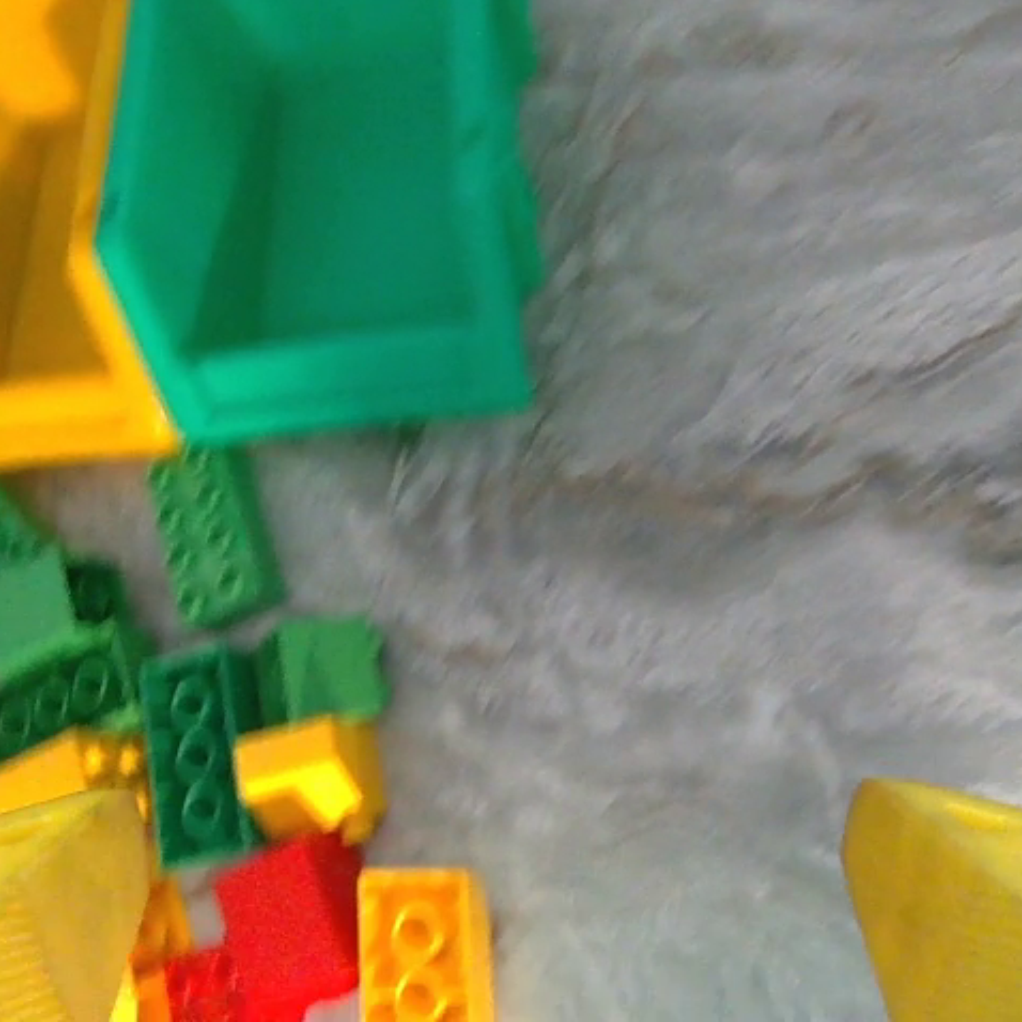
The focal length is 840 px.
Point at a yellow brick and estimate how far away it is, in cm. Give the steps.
Position in the image: (424, 948)
Edge pixels: (360, 945), (492, 945)
Size in pixels = 492 − 360 = 132 px
Actual size ≈ 3.7 cm
Depth = focal length × actual size ÷ size in pixels = 840 × 3.7 ÷ 132 = 23.5 cm
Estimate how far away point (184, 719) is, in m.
0.264
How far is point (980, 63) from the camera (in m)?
0.265
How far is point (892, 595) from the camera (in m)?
0.233
